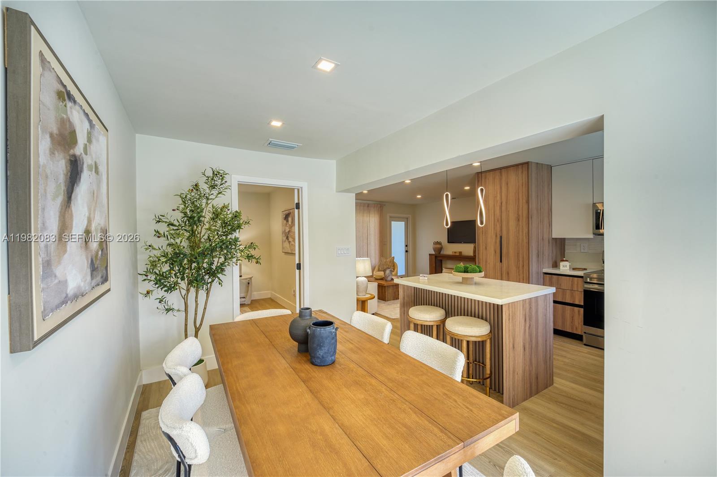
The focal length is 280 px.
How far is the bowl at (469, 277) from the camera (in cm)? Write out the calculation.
Endpoints: (452, 274), (484, 274)
True span ≈ 32.9 cm
Apparent span = 484 − 452 = 32 px
Distance = focal length × true span / apparent span = 280 × 32.9 / 32 = 287.9 cm
